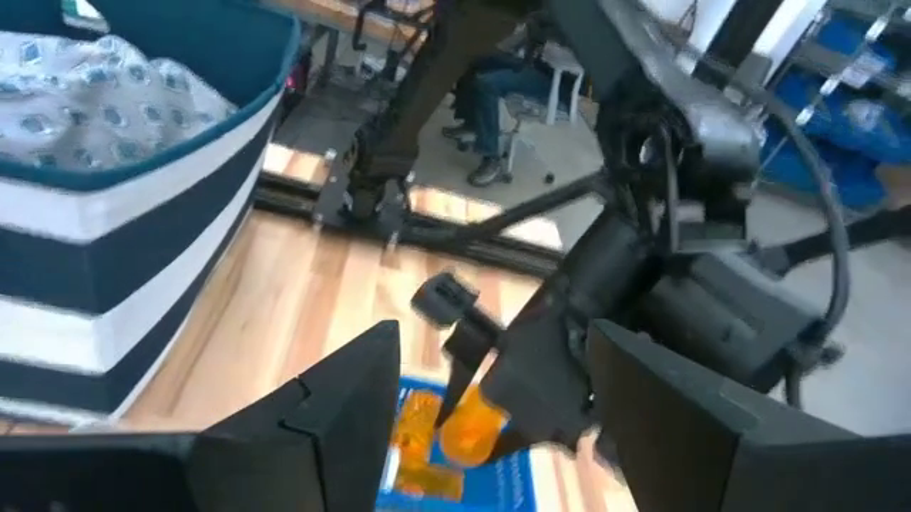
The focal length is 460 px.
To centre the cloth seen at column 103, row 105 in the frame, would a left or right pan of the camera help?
left
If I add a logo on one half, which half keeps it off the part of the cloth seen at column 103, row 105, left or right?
right
